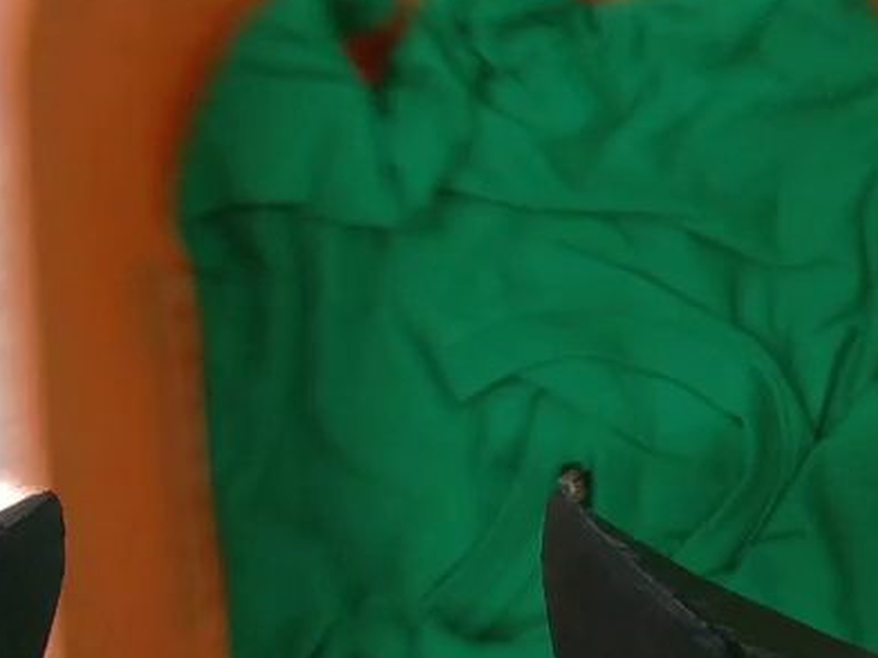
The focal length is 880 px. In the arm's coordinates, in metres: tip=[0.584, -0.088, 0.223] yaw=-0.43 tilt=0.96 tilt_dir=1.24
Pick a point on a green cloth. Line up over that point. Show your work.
Green cloth: at (628, 236)
Going straight down, the gripper lands at: (386, 499)
Gap right in the image ≈ 0.084 m
Gap up in the image ≈ 0.090 m
Image right, in the arm's axes = (cos(yaw), sin(yaw)) = (cos(-0.43), sin(-0.43)) = (0.909, -0.417)
Image up, in the arm's axes = (-sin(yaw), cos(yaw)) = (0.417, 0.909)
Move = gap right × image right + gap up × image up = 0.084 × (0.909, -0.417) + 0.090 × (0.417, 0.909) = (0.114, 0.047) m
New position = tip + move = (0.584, -0.088) + (0.114, 0.047) = (0.698, -0.041) m
Distance to move = √(0.114² + 0.047²) = 0.123 m
Lined up before moving (within 0.02 m)? 0.123 ≥ 0.02, so no
